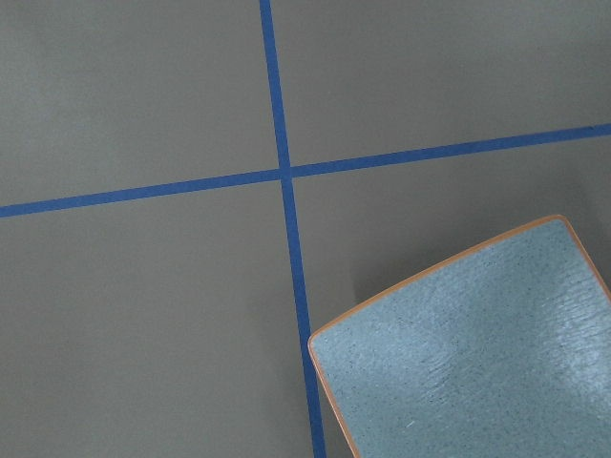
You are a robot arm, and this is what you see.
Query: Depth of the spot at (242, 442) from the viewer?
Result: 0.371 m.
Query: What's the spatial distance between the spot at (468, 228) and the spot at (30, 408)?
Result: 0.410 m.
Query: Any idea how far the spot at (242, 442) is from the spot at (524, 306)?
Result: 0.249 m.
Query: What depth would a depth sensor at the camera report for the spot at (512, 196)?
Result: 0.382 m.
